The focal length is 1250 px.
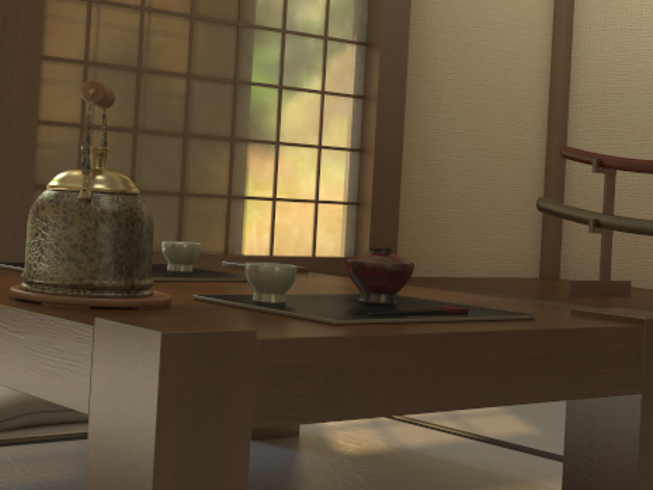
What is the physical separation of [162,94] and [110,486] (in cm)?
386

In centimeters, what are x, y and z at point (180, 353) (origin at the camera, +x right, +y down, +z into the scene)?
(-15, 11, 131)

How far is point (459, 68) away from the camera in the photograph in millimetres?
6294

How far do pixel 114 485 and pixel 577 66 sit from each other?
574 centimetres

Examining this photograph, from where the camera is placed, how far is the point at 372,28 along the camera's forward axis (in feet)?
19.1

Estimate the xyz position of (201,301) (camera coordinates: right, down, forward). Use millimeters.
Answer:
(-180, 81, 1788)

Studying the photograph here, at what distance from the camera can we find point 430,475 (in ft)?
7.71

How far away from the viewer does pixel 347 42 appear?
227 inches

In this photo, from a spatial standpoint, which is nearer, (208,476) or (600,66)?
(208,476)

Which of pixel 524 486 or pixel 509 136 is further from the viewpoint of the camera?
pixel 509 136

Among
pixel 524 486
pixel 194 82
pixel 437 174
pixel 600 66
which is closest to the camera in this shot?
pixel 524 486

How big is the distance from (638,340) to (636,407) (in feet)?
0.33

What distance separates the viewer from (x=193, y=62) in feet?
17.0

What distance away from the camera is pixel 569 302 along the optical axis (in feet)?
16.9

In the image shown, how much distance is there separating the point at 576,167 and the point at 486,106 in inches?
25.8

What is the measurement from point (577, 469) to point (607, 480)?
5 centimetres

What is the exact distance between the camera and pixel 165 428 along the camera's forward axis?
1.30m

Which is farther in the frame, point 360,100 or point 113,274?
point 360,100

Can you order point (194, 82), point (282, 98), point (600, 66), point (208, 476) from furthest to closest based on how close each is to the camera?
point (600, 66)
point (282, 98)
point (194, 82)
point (208, 476)

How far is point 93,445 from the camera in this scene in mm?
1383

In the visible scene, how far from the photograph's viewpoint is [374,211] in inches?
230

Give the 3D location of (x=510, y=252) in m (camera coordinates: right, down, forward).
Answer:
(0.95, 0.03, 6.65)

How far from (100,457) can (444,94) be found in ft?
16.5
